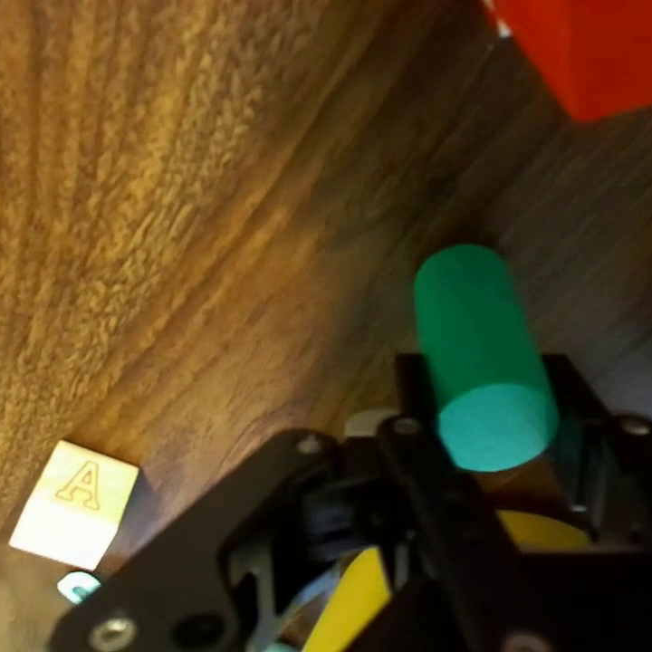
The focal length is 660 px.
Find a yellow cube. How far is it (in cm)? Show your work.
Pixel: (73, 506)
Endpoints: (54, 560), (94, 452)
Apparent span = sqrt((94 - 54)**2 + (560 - 452)**2) = 115 px
Physical span ~ 3.9 cm
Depth = focal length * physical span / apparent span = 660 * 3.9 / 115 = 22.4 cm
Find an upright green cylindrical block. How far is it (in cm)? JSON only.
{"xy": [469, 312], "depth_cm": 16.0}
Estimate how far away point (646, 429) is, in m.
0.126
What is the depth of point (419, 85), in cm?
16.6
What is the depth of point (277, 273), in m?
0.200
